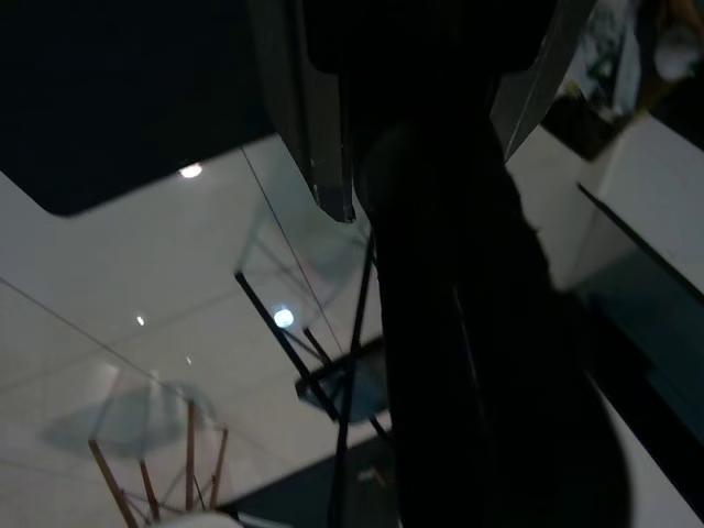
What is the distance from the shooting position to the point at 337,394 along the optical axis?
964mm

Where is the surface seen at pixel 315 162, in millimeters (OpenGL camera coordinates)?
(-6, 18, -74)

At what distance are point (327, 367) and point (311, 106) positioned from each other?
38.48 inches

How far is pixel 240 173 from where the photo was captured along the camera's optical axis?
96.2 centimetres

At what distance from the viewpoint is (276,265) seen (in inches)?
49.08

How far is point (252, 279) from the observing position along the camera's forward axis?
4.123 feet

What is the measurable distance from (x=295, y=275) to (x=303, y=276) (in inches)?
0.92

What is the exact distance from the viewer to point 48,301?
105.6cm

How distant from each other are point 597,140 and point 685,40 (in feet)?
0.790

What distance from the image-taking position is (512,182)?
61 mm

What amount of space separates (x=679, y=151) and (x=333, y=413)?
984 mm

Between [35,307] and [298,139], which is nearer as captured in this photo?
[298,139]

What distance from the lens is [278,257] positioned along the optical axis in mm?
1220

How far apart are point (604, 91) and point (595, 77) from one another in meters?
0.061

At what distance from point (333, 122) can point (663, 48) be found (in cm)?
117.2

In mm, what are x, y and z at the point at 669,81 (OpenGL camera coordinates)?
(698, 413, -951)

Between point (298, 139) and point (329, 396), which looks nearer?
point (298, 139)

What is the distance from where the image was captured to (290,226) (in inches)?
44.56

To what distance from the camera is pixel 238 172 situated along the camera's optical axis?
95.7 centimetres

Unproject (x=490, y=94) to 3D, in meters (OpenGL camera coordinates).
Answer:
(0.020, 0.026, -0.064)
